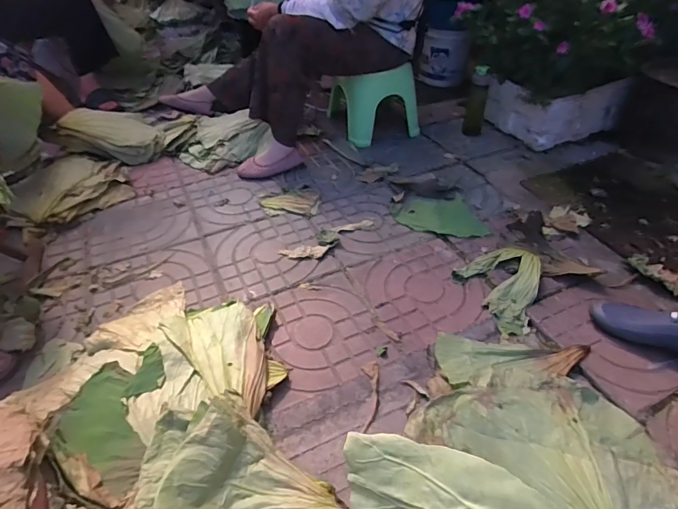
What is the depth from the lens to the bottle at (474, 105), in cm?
158.6
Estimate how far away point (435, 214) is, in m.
1.27
